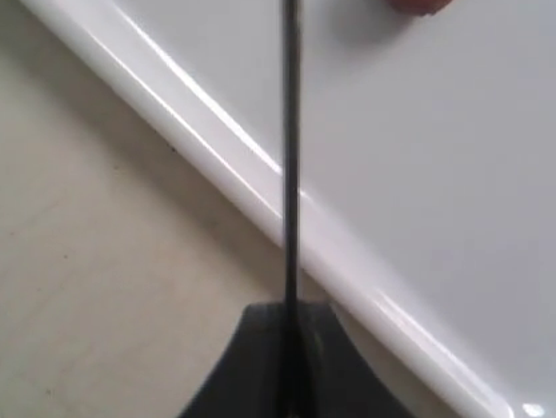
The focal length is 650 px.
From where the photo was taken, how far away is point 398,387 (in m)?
0.21

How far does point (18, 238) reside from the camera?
17.9cm

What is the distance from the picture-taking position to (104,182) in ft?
0.60

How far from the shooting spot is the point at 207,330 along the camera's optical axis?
195mm

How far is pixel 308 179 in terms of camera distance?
0.20m

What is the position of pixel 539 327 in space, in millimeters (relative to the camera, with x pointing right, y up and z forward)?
(86, -39, 219)

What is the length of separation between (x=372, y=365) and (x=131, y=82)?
0.371 feet

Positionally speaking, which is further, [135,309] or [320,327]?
[135,309]

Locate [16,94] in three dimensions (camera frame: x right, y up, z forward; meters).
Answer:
(-0.069, 0.031, 0.174)

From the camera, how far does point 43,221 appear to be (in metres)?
0.18

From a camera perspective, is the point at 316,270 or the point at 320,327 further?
the point at 316,270

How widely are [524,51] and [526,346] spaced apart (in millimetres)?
95

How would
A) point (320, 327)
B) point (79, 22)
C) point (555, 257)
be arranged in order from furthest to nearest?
point (555, 257)
point (79, 22)
point (320, 327)

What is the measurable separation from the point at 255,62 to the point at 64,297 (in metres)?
0.09

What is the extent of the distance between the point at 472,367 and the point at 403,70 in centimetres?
9.7

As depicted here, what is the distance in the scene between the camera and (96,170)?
7.15 inches

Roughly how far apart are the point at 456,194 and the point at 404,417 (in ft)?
0.44

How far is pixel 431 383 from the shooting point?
20.6 cm

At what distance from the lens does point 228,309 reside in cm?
19.5

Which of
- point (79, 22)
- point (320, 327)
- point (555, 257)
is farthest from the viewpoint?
point (555, 257)

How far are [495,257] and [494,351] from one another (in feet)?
0.10

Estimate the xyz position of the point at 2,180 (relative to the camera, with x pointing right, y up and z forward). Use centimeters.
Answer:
(-7.4, 0.8, 17.6)
